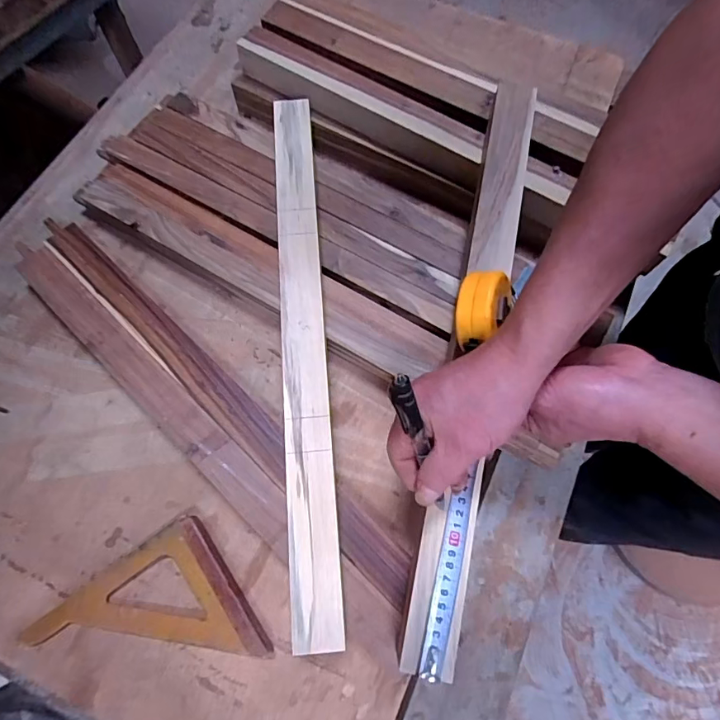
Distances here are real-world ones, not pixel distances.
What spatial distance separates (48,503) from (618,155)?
0.55 m

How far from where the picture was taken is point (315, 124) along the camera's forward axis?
0.57 meters

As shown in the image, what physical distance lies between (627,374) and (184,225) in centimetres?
45.9

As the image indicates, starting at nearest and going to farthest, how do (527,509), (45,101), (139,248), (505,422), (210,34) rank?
(505,422), (527,509), (139,248), (210,34), (45,101)

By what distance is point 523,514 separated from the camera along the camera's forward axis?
0.46 meters

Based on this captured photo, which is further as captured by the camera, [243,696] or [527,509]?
[527,509]

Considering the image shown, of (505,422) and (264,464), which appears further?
(264,464)

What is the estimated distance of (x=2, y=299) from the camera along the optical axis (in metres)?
0.53

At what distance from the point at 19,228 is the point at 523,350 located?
0.60 meters

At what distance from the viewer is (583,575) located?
109.1cm

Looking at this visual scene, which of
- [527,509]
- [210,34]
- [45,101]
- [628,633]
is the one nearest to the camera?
[527,509]

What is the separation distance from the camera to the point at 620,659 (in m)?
1.03

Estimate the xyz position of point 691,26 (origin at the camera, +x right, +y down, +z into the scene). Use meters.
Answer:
(0.171, -0.172, 0.238)

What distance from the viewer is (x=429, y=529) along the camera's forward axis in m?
0.37

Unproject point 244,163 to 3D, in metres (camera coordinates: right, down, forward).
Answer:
(-0.137, -0.234, 0.547)

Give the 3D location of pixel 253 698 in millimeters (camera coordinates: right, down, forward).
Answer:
(-91, 289, 393)

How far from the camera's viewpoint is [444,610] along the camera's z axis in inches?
13.95

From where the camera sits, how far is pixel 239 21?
0.68 meters

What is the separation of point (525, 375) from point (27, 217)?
2.003 ft

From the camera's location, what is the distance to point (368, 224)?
0.52 metres

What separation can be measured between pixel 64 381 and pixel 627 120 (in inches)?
21.47

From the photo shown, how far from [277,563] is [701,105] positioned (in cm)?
45.2

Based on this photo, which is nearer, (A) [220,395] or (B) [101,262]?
(A) [220,395]
